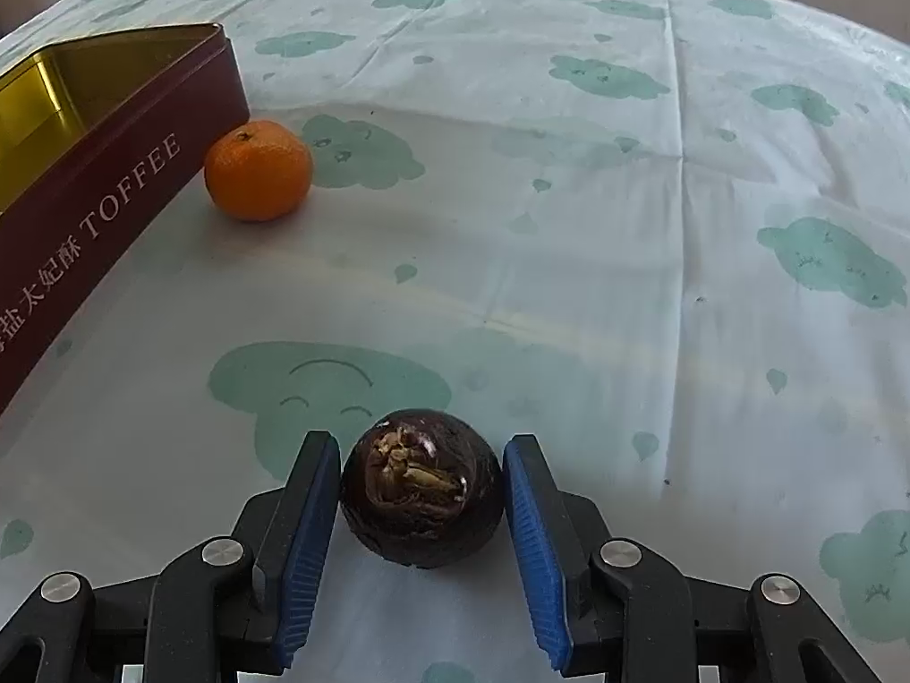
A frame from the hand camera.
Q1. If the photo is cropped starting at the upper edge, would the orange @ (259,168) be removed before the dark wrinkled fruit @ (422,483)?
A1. yes

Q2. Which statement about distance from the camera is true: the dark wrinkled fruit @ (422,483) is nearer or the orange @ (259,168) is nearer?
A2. the dark wrinkled fruit is nearer

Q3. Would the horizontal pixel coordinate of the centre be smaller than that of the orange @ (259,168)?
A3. no

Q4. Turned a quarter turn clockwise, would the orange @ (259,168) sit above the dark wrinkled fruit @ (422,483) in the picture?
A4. yes

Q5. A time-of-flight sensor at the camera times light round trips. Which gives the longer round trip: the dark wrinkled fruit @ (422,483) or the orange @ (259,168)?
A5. the orange

